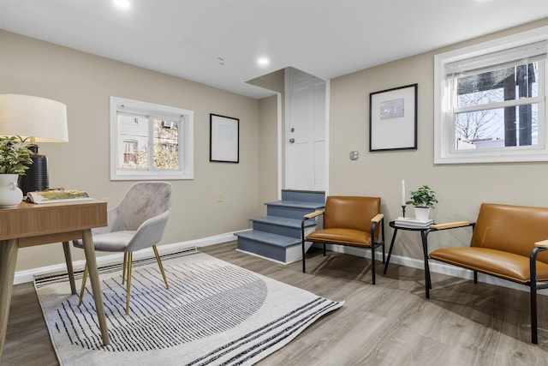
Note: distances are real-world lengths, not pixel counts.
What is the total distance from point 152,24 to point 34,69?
4.26ft

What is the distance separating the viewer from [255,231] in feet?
12.5

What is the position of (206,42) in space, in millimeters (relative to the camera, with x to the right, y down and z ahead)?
(-674, -1409, 2693)

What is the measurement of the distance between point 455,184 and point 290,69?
2905mm

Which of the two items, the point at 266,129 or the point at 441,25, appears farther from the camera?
the point at 266,129

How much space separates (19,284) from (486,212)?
4.26 meters

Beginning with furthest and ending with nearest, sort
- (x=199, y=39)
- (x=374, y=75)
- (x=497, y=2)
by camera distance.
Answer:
1. (x=374, y=75)
2. (x=199, y=39)
3. (x=497, y=2)

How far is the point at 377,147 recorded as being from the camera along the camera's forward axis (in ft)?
10.6

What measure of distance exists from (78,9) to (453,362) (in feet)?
11.6

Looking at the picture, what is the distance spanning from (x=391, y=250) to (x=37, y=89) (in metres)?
3.92

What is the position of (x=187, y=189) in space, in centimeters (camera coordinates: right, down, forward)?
(-121, 10, 376)

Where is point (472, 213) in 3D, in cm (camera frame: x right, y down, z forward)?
(193, 29, 261)

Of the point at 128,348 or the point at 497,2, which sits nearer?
the point at 128,348

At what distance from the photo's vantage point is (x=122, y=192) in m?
3.18

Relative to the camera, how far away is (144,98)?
333 centimetres

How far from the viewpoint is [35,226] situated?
4.30 feet

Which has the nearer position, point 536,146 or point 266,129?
point 536,146

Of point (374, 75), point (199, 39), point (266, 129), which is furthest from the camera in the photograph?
point (266, 129)

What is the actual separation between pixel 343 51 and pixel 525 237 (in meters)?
2.33

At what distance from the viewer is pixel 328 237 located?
2707 millimetres

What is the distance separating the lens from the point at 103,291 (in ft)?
7.54

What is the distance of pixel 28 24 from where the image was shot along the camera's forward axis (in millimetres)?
2355

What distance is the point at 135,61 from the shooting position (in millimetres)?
3119
